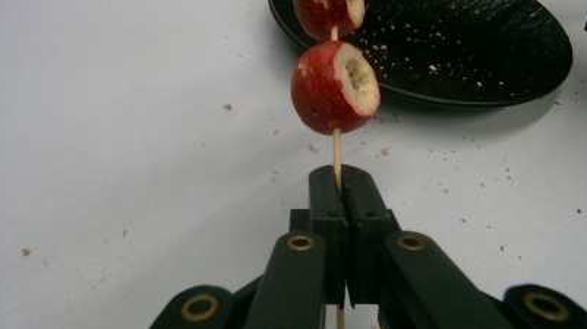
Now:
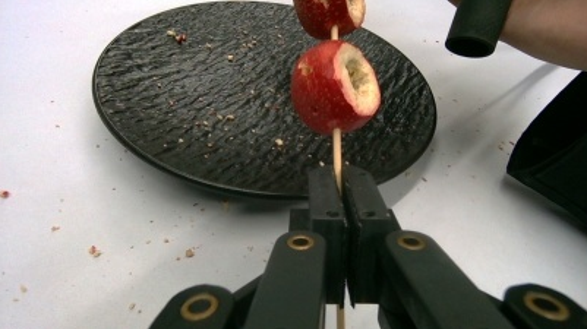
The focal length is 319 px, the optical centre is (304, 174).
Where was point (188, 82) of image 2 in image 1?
hidden
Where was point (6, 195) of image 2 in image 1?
[228, 107]
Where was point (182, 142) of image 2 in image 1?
hidden
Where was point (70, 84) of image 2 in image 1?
[233, 22]
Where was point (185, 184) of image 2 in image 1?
hidden
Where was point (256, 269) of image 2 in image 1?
[440, 165]
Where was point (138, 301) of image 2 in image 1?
hidden
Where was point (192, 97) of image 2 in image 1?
hidden
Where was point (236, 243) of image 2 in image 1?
[417, 146]
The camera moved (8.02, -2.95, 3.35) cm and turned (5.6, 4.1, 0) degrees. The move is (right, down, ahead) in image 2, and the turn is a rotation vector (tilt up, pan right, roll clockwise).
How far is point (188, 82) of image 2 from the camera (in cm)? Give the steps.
In image 1: hidden, so can't triangulate
Depth by eye ≈ 20.0 cm
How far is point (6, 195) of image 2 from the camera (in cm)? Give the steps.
In image 1: (228, 107)
Lens distortion: small
With the camera's turn undone = (228, 107) rotated by (-5.6, -4.1, 0) degrees = (205, 138)
Parallax in x = 205 - 6 = 199 px
Pixels from centre = 205 - 304 = -99 px
Depth = (focal length × move right - pixels from centre × move ahead) / parallax = (319 × 8.02 - (-99) × 3.35) / 199 = (2558.38 - (-331.65)) / 199 = 2890.03 / 199 = 14.5 cm
